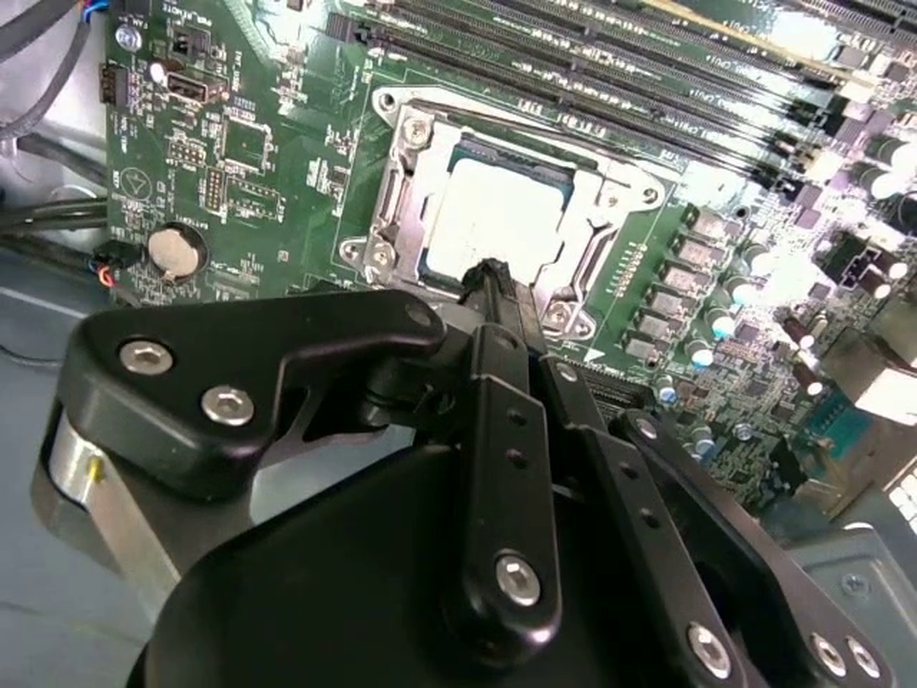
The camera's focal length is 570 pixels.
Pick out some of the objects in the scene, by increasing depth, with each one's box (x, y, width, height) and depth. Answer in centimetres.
black memory slot: [387, 0, 381, 145]; 17.7 cm
silver cylindrical capacitor: [857, 166, 50, 35]; 17.9 cm
black memory slot: [364, 23, 415, 156]; 18.4 cm
silver cylindrical capacitor: [742, 244, 33, 33]; 19.5 cm
green circuit board: [103, 0, 810, 503]; 19.9 cm
silver cylindrical capacitor: [705, 307, 31, 33]; 20.8 cm
silver cylindrical capacitor: [781, 317, 34, 33]; 20.8 cm
silver cylindrical capacitor: [792, 361, 32, 36]; 21.3 cm
silver cylindrical capacitor: [685, 338, 29, 30]; 21.6 cm
black cable: [17, 133, 89, 53]; 22.5 cm
silver cylindrical capacitor: [653, 376, 25, 28]; 22.6 cm
black cable: [0, 214, 107, 21]; 23.4 cm
silver cylindrical capacitor: [691, 426, 24, 30]; 23.6 cm

